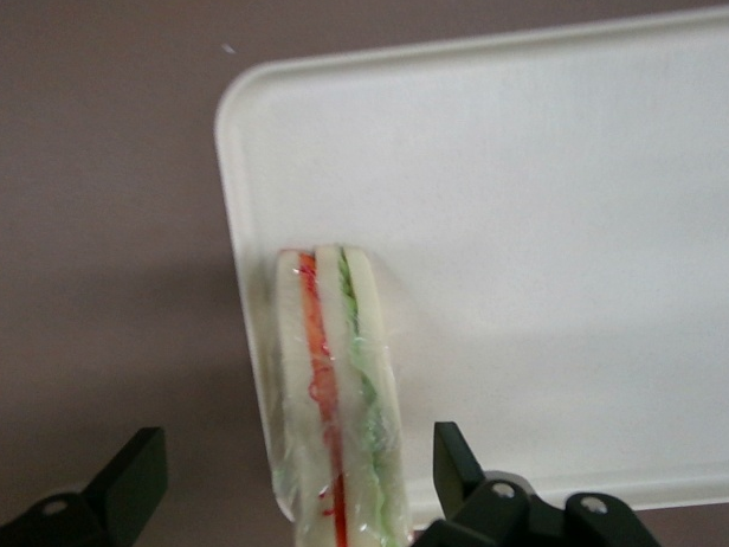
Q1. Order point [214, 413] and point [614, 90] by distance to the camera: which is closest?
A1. Point [614, 90].

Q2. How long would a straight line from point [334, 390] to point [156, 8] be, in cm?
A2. 21.2 cm

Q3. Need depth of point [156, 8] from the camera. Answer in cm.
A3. It's roughly 23.5 cm from the lens.

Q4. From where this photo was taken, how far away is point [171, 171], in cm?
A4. Roughly 24.9 cm.

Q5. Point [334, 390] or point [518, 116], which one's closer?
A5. That would be point [334, 390].

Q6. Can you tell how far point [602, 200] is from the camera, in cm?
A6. 24.5 cm, roughly.

